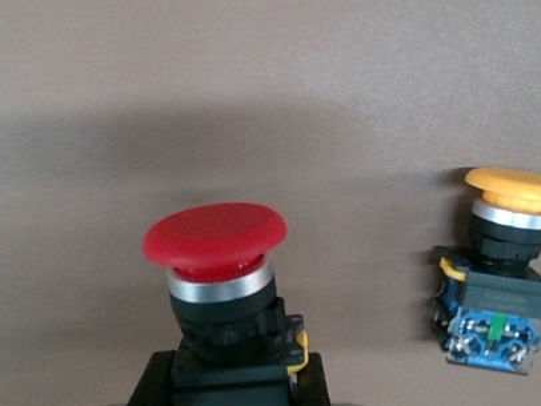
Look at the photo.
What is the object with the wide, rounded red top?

It is a mushroom-head push button.

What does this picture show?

It shows two mushroom-head push buttons, one red and one yellow-orange, against a plain grayish-beige surface.

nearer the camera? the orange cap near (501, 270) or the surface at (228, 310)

Pretty sure it's the surface at (228, 310).

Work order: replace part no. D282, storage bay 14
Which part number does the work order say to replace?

D282

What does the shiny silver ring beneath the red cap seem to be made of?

It seems to be made of metal.

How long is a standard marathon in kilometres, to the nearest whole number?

About 42 kilometres

